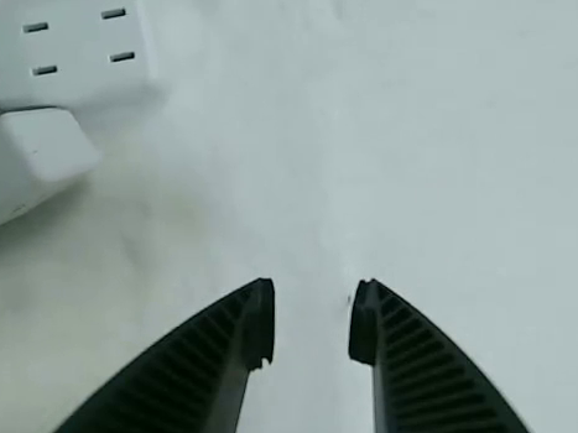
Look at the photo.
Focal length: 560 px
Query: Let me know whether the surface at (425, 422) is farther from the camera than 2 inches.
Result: yep
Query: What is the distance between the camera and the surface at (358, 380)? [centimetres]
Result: That's 20 centimetres.
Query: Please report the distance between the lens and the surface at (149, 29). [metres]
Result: Approximately 0.17 metres.
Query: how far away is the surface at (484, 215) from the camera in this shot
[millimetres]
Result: It's roughly 193 millimetres from the lens.
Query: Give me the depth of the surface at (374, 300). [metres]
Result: Its depth is about 0.13 metres.
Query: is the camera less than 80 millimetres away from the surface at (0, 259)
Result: nope
